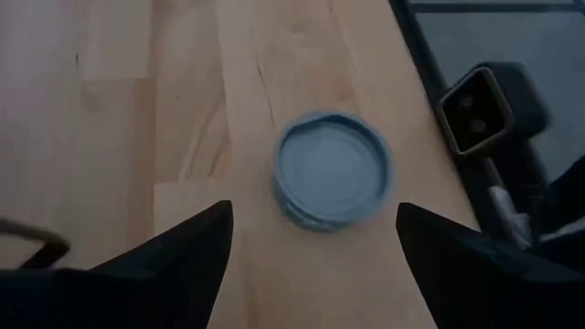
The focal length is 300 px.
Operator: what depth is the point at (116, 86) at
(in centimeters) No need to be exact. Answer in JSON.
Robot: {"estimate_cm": 20}
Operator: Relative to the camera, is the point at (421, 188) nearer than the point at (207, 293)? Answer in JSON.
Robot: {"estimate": false}
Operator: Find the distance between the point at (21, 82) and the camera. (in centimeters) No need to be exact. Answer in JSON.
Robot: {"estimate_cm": 19}
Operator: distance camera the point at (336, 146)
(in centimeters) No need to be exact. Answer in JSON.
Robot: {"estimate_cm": 17}
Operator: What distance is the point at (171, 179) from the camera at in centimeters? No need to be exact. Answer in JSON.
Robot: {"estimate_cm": 18}
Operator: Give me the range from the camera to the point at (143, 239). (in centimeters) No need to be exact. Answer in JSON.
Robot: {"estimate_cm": 16}
